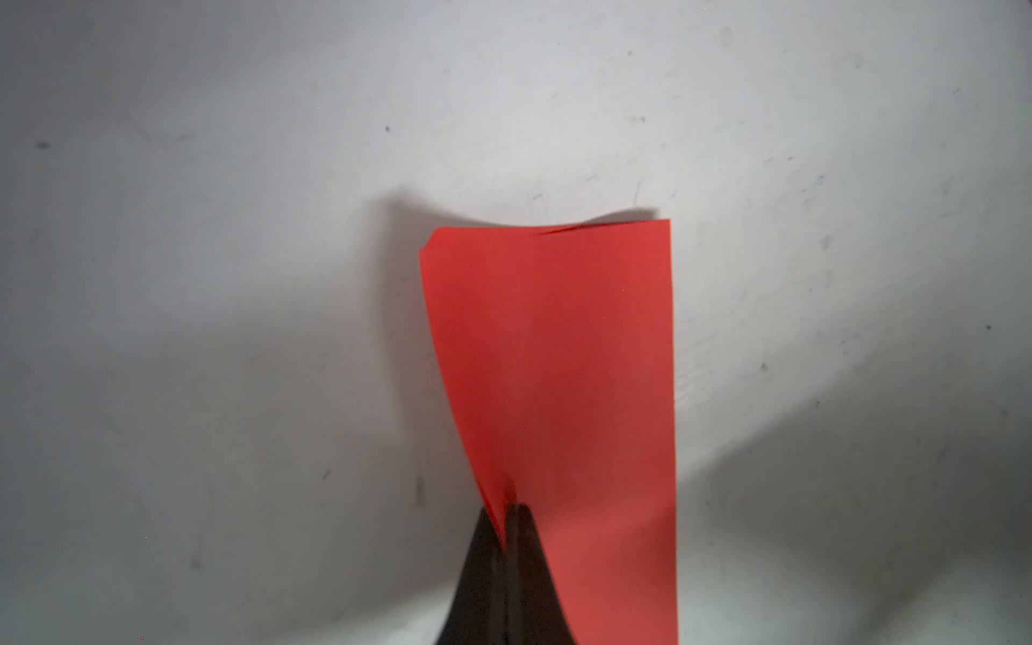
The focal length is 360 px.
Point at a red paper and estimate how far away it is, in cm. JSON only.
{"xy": [550, 305], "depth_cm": 9.1}
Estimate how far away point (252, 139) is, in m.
0.074
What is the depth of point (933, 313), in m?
0.120
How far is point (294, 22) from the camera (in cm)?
7.4
